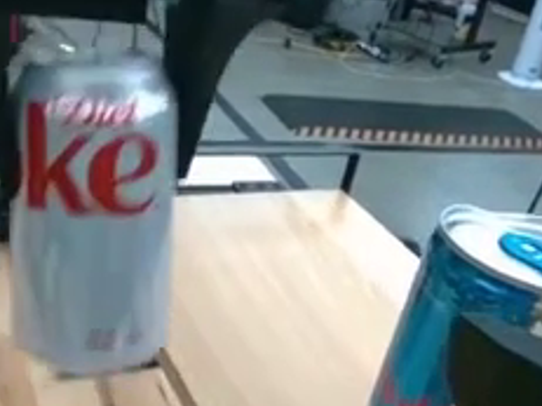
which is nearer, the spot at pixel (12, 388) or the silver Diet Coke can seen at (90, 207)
The silver Diet Coke can seen at (90, 207)
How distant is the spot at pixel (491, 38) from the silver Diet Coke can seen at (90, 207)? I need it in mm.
~5282mm
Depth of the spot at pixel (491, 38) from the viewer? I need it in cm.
~523.3cm
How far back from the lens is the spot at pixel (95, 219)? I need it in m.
~0.273m
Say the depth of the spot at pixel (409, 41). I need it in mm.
~4785mm
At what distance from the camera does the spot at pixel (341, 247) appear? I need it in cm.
~49.3cm
